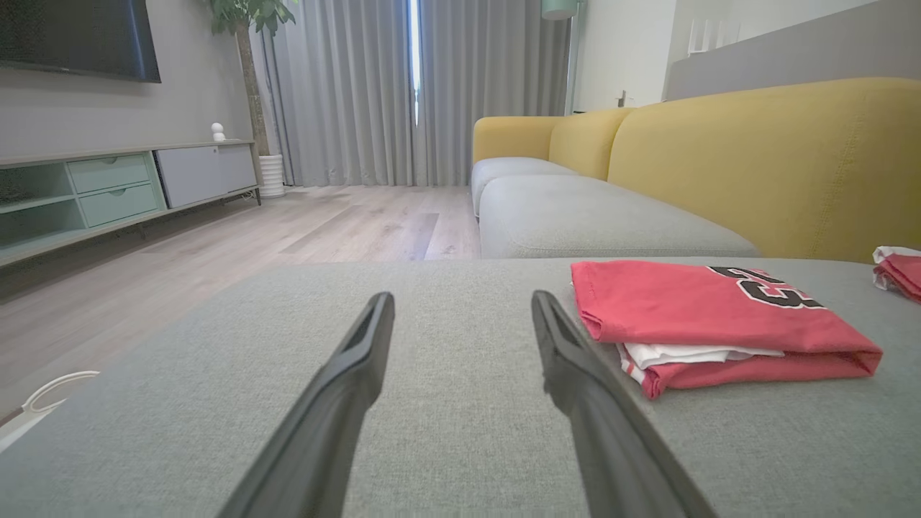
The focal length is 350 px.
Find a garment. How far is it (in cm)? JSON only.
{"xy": [650, 303], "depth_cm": 30.1}
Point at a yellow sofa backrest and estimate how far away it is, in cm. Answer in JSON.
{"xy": [788, 160], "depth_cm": 70.0}
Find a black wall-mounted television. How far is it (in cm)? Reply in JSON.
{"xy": [81, 37], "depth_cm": 158.1}
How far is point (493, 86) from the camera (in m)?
3.38
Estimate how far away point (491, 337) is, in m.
0.31
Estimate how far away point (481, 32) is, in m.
3.21
